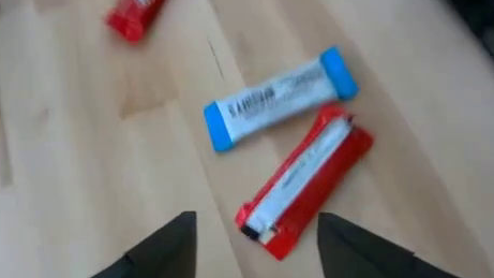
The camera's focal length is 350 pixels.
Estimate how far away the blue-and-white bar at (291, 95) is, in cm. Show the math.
True size ~ 9.5 cm
Opposite edges: (208, 133), (348, 69)
Apparent size = sqrt((348 - 208)**2 + (133 - 69)**2) = 154 px
Depth = focal length * true size / apparent size = 350 * 9.5 / 154 = 21.6 cm
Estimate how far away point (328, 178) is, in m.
0.193
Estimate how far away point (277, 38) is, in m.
0.239
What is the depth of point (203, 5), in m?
0.258
